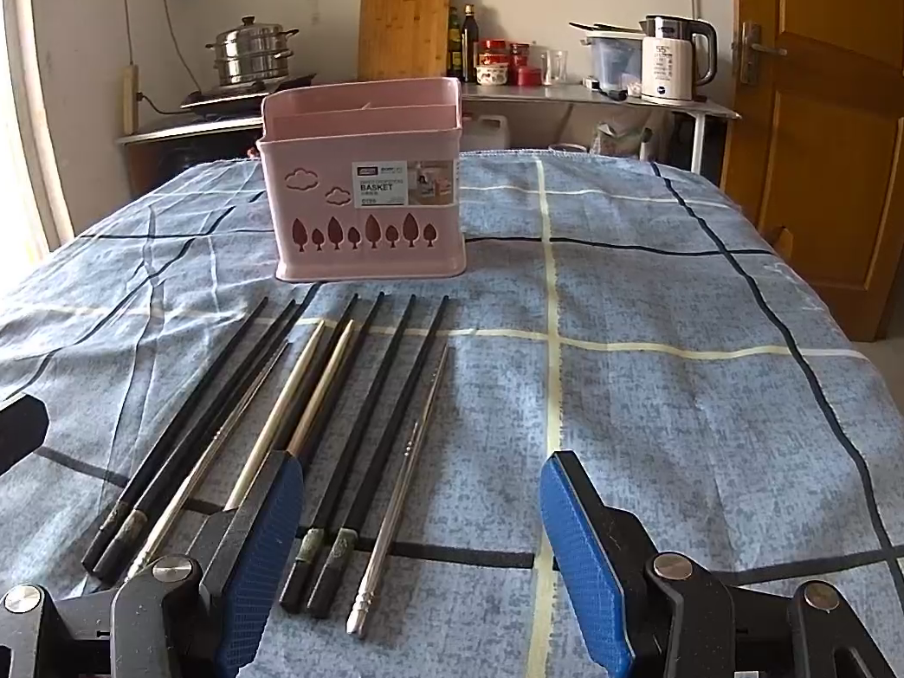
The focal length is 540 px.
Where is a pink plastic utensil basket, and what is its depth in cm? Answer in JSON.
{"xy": [360, 164], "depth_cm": 35.8}
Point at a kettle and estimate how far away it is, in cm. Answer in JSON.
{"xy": [668, 48], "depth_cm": 109.0}
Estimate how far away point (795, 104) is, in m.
1.139
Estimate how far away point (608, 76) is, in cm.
137.0
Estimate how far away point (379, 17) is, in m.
1.554
